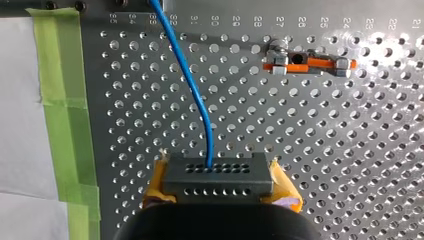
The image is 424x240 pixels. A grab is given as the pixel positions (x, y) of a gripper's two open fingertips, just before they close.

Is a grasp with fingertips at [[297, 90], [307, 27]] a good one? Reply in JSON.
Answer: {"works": true}

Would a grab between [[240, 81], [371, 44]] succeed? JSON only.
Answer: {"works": true}

